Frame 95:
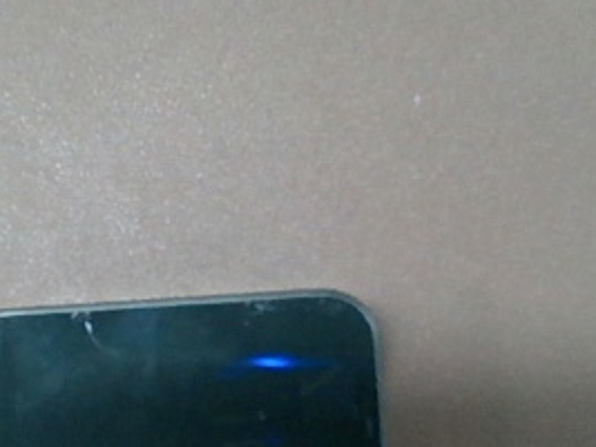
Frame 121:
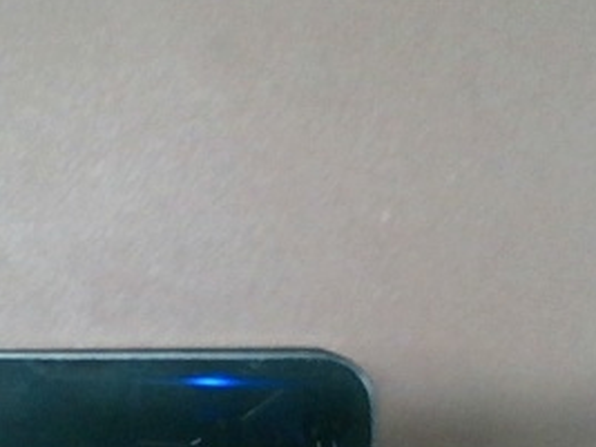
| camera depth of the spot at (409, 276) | 0.157 m |
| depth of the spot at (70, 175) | 0.156 m |
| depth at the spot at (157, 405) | 0.137 m |
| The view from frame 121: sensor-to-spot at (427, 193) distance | 0.159 m |
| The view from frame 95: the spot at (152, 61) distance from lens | 0.165 m |
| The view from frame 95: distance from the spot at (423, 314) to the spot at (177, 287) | 0.045 m |
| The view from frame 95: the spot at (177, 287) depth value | 0.160 m |
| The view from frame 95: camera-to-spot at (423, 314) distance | 0.159 m |
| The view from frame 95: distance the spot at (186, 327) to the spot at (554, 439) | 0.070 m |
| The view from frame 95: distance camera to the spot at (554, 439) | 0.157 m |
